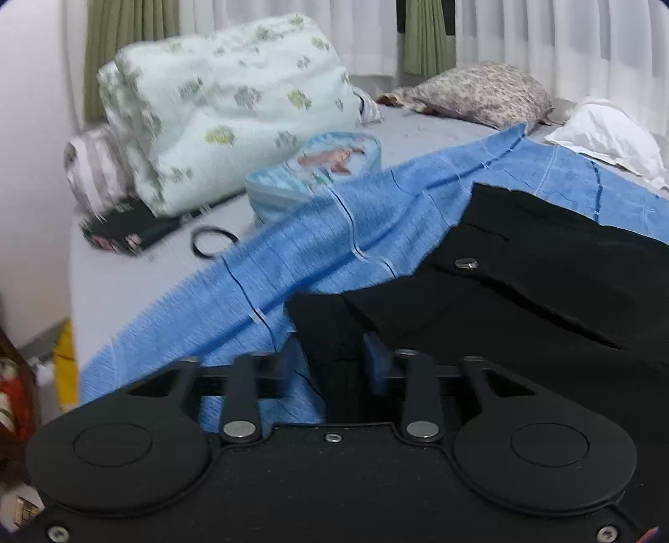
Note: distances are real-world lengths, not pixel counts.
> dist pixel (363, 280) to pixel (414, 202)?
~12.3 cm
> Which is nearer in depth, pixel (132, 241) or pixel (324, 75)?
Pixel (132, 241) sits closer.
> What's the distance from my viewpoint to pixel (414, 202)?
The camera is 32.1 cm from pixel (414, 202).
